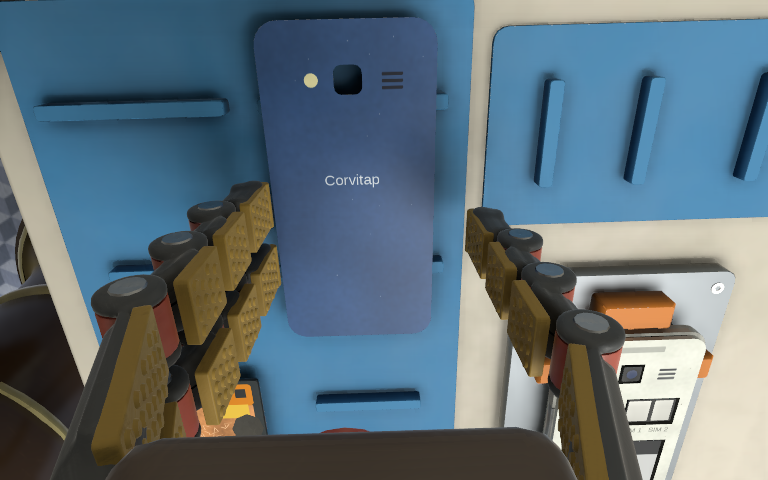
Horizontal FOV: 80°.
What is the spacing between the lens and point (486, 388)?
0.255 meters

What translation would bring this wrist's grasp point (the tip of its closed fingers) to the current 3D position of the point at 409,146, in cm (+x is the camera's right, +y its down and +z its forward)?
(1.5, -4.2, 1.8)

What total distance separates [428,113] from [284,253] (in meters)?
0.086

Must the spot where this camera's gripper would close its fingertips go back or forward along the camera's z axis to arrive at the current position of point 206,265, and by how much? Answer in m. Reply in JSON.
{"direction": "back", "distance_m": 0.054}

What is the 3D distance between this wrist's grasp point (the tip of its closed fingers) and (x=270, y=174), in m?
0.056

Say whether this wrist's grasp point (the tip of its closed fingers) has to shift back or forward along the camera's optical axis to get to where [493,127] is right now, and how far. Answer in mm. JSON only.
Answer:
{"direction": "forward", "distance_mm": 26}

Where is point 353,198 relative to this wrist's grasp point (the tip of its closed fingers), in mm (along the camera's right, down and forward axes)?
(-8, -22, 26)

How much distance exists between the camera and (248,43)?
7.09 inches

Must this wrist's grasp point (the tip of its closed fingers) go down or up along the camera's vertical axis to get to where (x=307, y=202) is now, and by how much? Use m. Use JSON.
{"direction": "up", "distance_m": 0.020}

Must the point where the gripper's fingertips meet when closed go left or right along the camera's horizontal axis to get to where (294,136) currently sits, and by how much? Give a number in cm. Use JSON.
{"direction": "left", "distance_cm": 3.1}

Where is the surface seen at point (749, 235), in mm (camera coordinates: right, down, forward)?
(175, -2, 221)

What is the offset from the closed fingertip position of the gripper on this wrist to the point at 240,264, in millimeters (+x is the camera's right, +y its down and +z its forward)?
(-39, 3, -29)

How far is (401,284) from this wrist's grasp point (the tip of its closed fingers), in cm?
4.8

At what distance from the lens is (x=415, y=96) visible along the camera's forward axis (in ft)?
0.587

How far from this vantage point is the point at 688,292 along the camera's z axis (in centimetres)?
22.2

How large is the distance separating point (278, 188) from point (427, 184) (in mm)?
62

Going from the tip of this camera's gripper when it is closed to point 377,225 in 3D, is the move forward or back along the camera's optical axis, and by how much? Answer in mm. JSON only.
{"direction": "forward", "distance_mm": 31}

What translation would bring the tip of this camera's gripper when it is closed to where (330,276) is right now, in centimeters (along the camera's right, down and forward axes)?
(-1.9, 1.3, 4.1)

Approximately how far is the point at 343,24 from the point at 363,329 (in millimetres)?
133

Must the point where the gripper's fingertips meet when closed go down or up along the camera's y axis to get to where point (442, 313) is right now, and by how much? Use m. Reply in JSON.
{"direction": "down", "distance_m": 0.033}
